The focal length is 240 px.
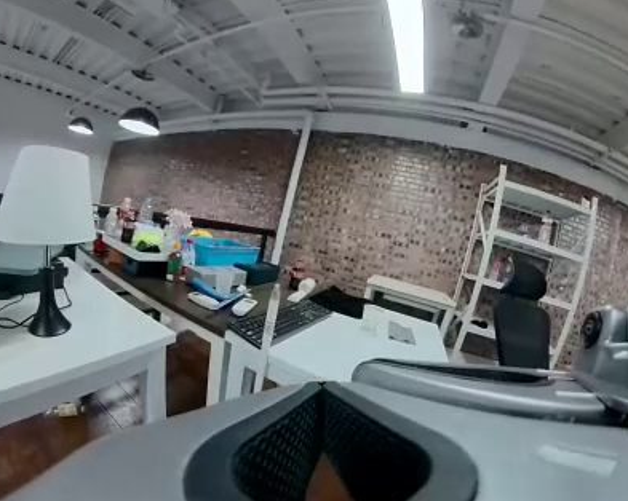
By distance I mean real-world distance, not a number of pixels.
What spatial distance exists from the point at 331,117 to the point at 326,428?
3.262 m

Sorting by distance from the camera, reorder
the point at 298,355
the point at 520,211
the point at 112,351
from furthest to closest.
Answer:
the point at 520,211, the point at 298,355, the point at 112,351

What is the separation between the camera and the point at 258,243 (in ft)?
10.251

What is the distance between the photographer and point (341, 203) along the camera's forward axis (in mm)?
2790

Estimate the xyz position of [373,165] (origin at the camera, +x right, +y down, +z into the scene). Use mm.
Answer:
(675, -991, 2671)

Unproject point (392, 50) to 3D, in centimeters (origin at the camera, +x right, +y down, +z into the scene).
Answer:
(74.0, -194.9, 191.3)

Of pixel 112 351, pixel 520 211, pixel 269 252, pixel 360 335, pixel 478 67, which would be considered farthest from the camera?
pixel 269 252

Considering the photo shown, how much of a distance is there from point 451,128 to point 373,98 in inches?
37.13

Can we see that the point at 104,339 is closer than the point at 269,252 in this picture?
Yes

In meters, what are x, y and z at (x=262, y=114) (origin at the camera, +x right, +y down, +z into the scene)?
(-0.682, -1.843, 2.999)

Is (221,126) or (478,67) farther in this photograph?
(221,126)

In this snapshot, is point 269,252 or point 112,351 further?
point 269,252

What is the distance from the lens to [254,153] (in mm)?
3201

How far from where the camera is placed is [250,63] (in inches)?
97.07

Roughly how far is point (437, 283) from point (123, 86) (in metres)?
5.618

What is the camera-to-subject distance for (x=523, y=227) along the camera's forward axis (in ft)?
6.723

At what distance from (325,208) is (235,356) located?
243.0 cm

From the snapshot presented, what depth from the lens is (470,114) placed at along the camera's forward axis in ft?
6.442

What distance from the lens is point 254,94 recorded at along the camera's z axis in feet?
9.212

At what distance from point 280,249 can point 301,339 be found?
2296mm

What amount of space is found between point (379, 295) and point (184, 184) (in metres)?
3.464

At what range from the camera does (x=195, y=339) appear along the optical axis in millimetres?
1808

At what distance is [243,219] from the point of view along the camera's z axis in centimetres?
323.0
